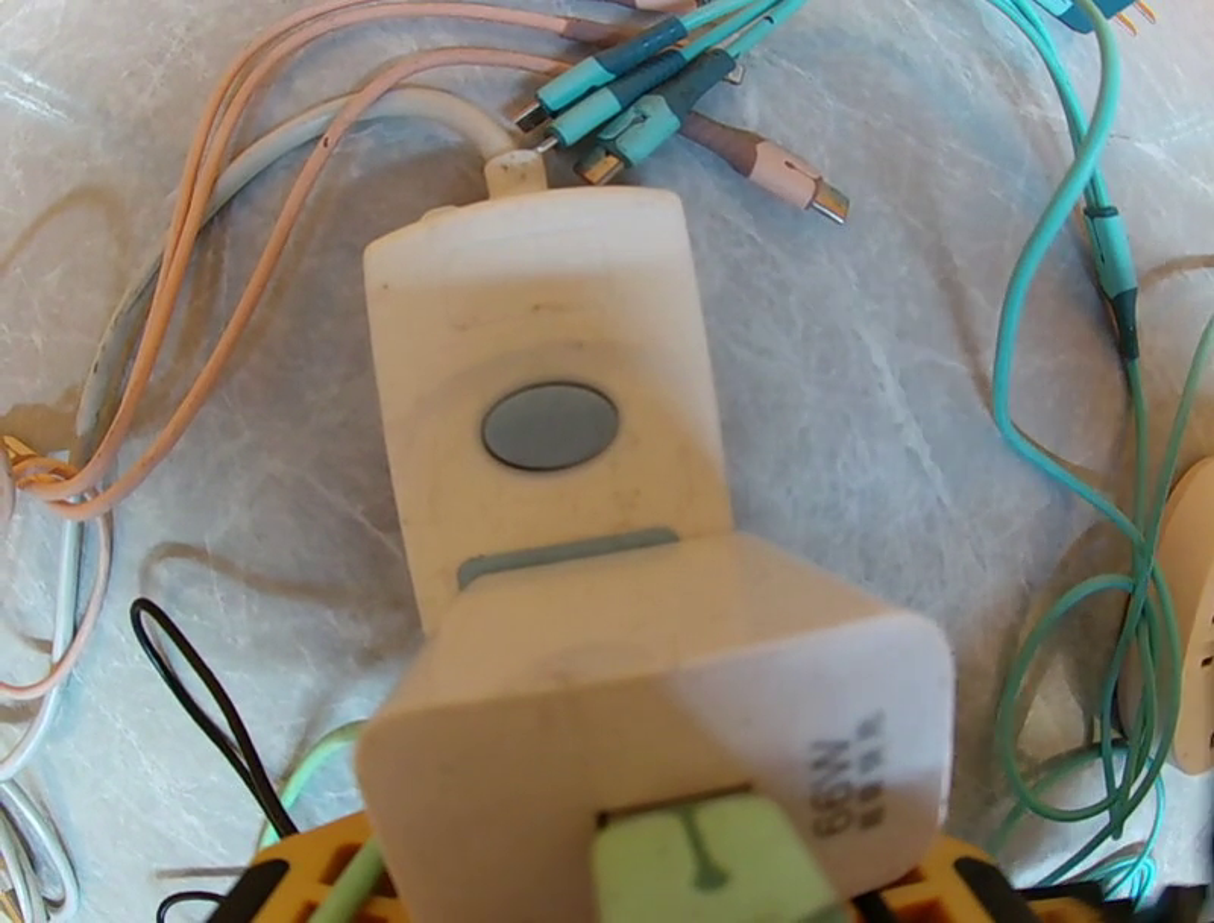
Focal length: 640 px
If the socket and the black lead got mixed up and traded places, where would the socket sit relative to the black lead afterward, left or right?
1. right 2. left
2. left
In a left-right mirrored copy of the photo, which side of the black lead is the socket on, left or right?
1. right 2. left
2. left
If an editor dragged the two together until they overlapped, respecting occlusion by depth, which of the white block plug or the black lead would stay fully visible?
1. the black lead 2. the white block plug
2. the white block plug
